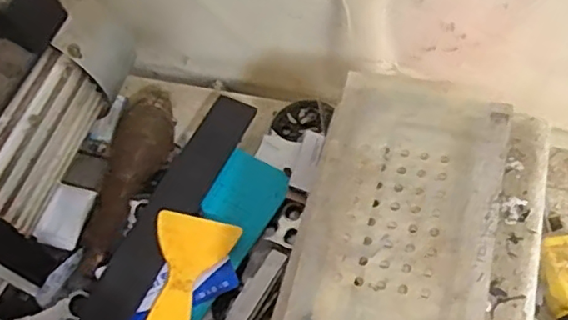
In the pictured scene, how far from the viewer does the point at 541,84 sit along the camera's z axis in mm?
460

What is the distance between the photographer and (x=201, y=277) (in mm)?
389

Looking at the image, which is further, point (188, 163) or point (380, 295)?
point (188, 163)

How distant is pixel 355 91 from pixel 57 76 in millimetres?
194

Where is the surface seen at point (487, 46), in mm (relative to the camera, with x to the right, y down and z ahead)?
(160, -89, 445)

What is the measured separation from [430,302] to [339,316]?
1.61 inches

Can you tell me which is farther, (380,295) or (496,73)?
(496,73)

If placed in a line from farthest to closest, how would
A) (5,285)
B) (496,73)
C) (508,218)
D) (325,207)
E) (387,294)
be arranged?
(496,73)
(5,285)
(508,218)
(325,207)
(387,294)

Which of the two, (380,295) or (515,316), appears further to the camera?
(515,316)

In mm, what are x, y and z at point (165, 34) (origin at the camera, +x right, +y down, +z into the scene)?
(-112, -119, 573)

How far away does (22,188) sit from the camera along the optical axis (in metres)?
0.36

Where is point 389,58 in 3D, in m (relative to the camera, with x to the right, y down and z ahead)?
(0.088, -0.084, 0.481)

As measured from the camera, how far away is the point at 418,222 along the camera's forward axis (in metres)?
0.27

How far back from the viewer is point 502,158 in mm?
282

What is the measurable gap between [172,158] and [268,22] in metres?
0.14

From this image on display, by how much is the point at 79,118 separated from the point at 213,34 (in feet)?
0.60

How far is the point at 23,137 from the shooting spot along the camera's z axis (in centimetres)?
36.3

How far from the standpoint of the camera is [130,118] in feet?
1.46

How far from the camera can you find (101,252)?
0.41 meters

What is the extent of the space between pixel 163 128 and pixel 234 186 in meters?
0.07

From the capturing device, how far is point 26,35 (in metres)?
0.35

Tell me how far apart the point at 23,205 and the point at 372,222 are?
222mm

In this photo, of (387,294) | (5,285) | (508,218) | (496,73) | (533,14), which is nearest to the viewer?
(387,294)
